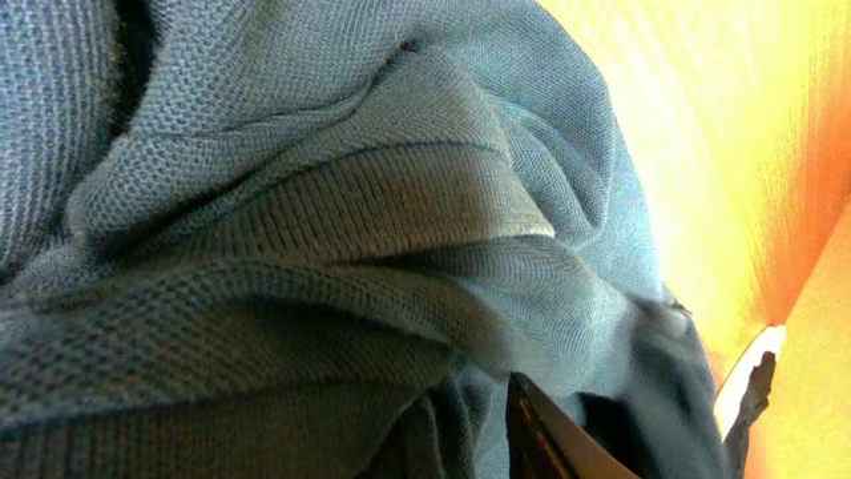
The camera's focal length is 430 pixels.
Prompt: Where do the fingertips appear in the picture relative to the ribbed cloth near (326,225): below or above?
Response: below

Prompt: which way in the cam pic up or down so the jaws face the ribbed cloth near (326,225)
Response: up

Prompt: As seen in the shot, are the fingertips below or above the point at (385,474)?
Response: above

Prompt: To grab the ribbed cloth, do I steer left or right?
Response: left

